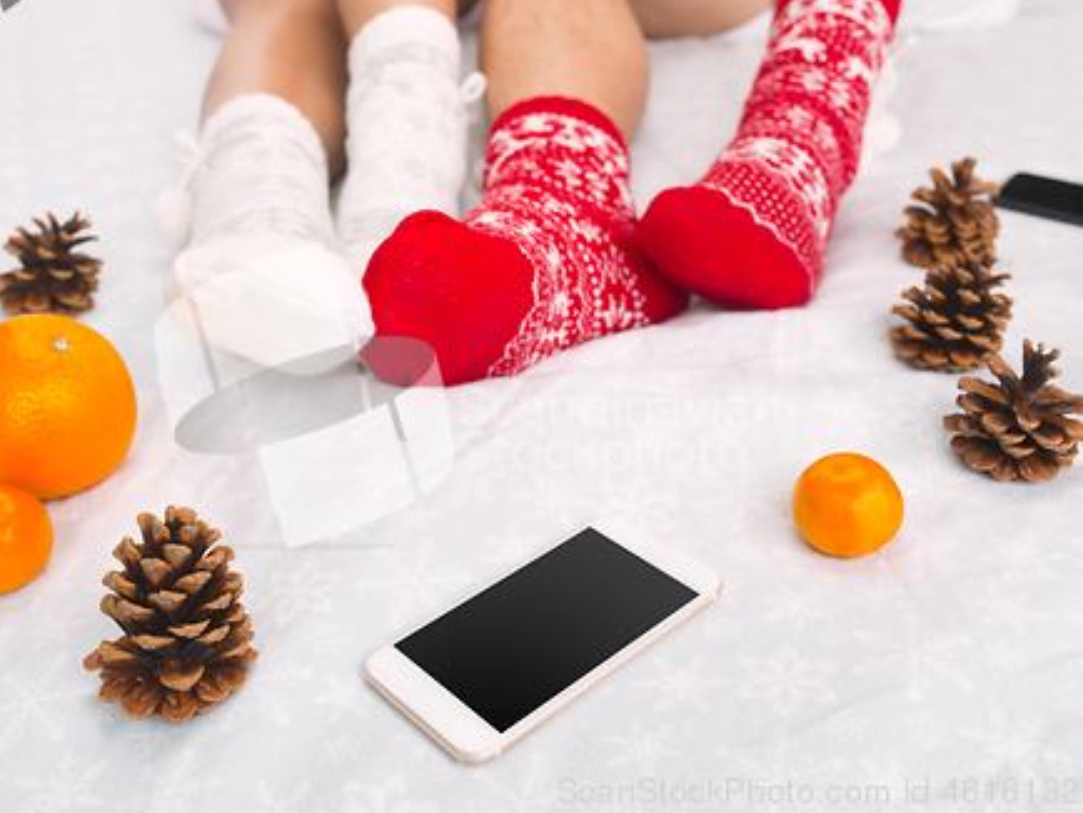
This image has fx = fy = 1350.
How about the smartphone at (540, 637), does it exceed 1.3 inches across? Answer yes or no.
Yes.
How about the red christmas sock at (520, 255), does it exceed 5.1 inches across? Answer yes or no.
No.
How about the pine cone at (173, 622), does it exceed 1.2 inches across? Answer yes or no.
Yes.
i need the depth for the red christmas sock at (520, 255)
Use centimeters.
64.6
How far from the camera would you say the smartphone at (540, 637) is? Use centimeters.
52.0
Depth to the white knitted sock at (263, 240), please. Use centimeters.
61.6
